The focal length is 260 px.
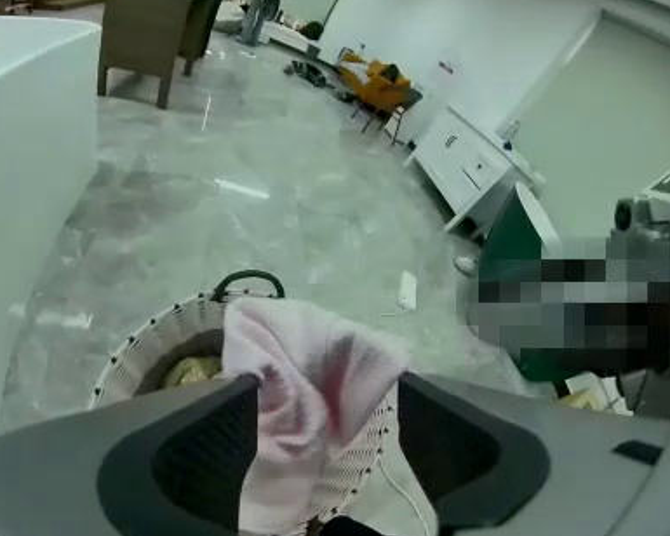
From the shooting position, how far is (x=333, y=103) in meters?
2.929

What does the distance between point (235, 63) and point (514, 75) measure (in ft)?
10.047

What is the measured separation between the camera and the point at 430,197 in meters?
2.458

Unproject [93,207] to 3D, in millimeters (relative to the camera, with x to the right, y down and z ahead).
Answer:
(-880, -201, 736)

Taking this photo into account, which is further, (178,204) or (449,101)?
(449,101)

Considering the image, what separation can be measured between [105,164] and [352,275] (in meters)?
1.223

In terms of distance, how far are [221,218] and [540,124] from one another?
2.871 meters

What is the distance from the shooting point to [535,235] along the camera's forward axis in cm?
126.3

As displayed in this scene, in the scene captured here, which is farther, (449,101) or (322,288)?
(449,101)

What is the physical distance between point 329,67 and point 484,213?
463.5cm

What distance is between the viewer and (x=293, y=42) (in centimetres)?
409.9

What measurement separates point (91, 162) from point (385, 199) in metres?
1.770

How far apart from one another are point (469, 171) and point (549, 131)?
39.71 inches

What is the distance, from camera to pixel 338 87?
3.533 meters

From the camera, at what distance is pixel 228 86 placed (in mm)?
1863

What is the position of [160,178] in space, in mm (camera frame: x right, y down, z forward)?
(-756, -378, 972)

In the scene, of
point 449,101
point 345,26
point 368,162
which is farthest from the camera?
point 345,26

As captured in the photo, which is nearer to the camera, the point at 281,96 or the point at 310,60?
the point at 281,96

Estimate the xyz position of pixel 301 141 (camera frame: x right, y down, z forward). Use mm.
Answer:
(-248, -944, 1820)

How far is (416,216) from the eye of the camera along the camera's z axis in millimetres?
2014

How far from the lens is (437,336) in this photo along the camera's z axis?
4.243 feet

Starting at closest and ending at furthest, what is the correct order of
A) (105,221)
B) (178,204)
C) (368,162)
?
(105,221) < (178,204) < (368,162)

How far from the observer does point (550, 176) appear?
189.1cm
